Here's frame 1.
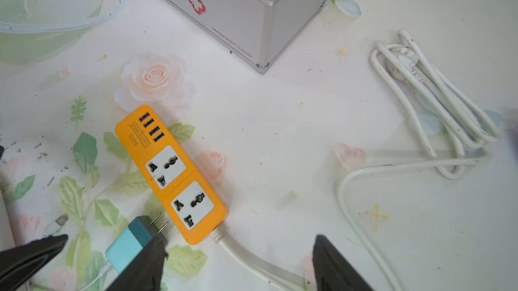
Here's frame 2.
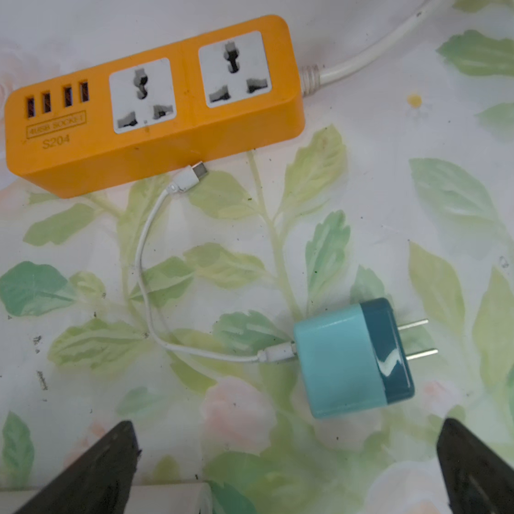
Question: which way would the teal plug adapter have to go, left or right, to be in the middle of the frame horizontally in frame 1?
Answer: Right

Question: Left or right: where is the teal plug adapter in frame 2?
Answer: Right

